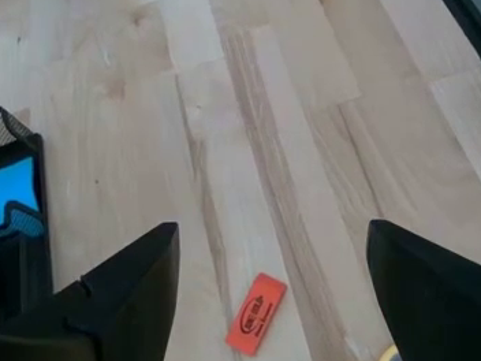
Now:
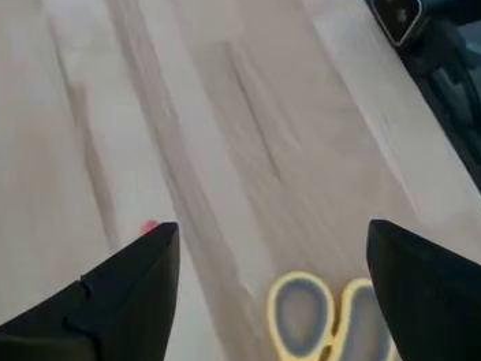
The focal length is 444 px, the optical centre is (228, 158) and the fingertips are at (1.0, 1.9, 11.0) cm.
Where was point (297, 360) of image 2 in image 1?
out of view
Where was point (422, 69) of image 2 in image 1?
out of view
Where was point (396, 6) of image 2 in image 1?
out of view
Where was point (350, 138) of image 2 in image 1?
[469, 206]
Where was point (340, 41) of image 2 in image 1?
[459, 108]
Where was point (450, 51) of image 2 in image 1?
out of view
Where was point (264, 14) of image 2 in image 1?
[379, 79]
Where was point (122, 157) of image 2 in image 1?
[236, 209]
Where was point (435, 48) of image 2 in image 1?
out of view
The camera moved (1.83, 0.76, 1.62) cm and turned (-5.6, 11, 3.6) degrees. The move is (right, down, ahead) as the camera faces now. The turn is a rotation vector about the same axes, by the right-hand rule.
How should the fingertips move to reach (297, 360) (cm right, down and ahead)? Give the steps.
Match in image 1: out of view, so can't triangulate
Depth ≈ 24.5 cm
Right of the camera = (x - centre x) × depth / focal length = (297 - 228) × 24.5 / 444 = 3.8 cm
Down from the camera = (y - centre y) × depth / focal length = (360 - 158) × 24.5 / 444 = 11.1 cm
From the fingertips = (right, down, depth) - fingertips = (3.8, 11.1, 24.5) - (1.0, 1.9, 11.0) = (2.8, 9.2, 13.5) cm
Between the fingers? no
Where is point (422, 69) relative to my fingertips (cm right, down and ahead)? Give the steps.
Match in image 1: out of view, so can't triangulate
Depth ≈ 30.2 cm
Right of the camera = (x - centre x) × depth / focal length = (422 - 228) × 30.2 / 444 = 13.2 cm
Down from the camera = (y - centre y) × depth / focal length = (69 - 158) × 30.2 / 444 = -6.1 cm
From the fingertips = (right, down, depth) - fingertips = (13.2, -6.1, 30.2) - (1.0, 1.9, 11.0) = (12.2, -8.0, 19.2) cm
Between the fingers? no
